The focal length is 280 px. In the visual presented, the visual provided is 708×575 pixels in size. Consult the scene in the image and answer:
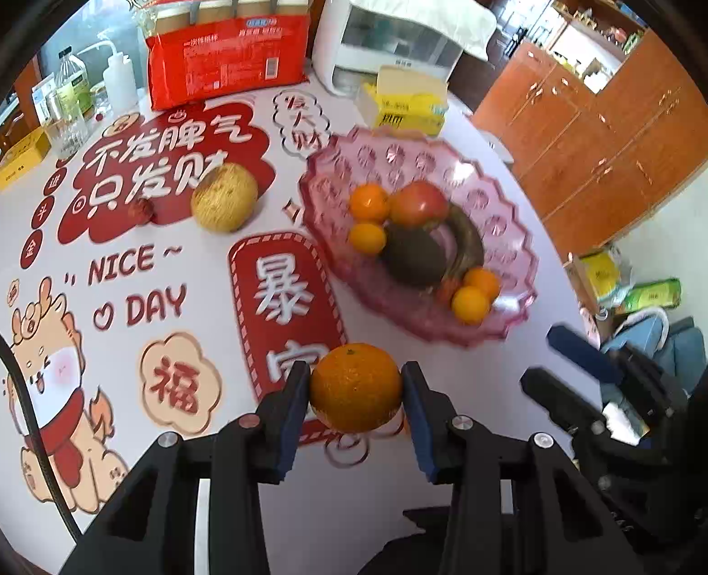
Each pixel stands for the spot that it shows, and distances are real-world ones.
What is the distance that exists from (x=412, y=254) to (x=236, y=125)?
1.076ft

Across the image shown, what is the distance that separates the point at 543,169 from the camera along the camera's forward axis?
1397 mm

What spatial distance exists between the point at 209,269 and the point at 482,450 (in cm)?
26.6

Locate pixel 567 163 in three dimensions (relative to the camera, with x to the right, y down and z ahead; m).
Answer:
(1.303, -0.778, 1.205)

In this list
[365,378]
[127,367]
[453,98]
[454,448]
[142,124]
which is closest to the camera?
[454,448]

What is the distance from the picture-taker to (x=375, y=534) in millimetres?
184

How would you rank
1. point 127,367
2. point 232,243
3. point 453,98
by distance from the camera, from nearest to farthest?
point 127,367 < point 232,243 < point 453,98

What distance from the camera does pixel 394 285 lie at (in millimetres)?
267

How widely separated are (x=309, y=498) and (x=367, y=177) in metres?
0.340

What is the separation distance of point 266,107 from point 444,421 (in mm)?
487

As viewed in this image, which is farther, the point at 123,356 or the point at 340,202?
the point at 340,202

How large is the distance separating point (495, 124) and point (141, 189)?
219.9cm

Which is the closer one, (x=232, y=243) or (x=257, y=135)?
(x=232, y=243)

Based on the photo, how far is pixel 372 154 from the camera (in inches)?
12.22

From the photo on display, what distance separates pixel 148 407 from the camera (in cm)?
18.1

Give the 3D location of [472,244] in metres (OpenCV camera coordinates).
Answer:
(0.133, -0.050, 0.293)

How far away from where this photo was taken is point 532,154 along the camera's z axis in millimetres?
1439

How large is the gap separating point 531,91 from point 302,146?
1.917 meters

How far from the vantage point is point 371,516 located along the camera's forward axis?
192 mm

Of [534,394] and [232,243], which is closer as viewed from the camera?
[534,394]

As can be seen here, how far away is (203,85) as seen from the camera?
0.325 metres

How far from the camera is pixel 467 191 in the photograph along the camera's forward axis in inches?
13.34

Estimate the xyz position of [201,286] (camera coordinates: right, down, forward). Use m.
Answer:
(-0.146, -0.002, 0.240)
